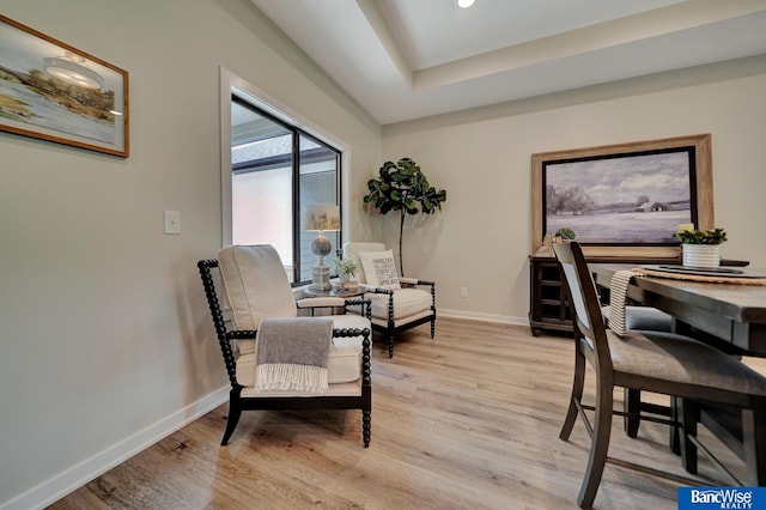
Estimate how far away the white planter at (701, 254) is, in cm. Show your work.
Opposite edges: (681, 255), (720, 256)
Physical size ≈ 18.5 cm
Size in pixels = √((720 - 681)² + (256 - 255)²) = 39 px
Focal length ≈ 290 px
Distance = focal length · physical size / size in pixels = 290 · 18.5 / 39 = 137.6 cm
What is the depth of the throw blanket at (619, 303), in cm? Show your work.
Opposite edges: (632, 270), (614, 333)
Physical size ≈ 28.3 cm
Size in pixels = √((632 - 614)² + (333 - 270)²) = 66 px
Distance = focal length · physical size / size in pixels = 290 · 28.3 / 66 = 124.3 cm
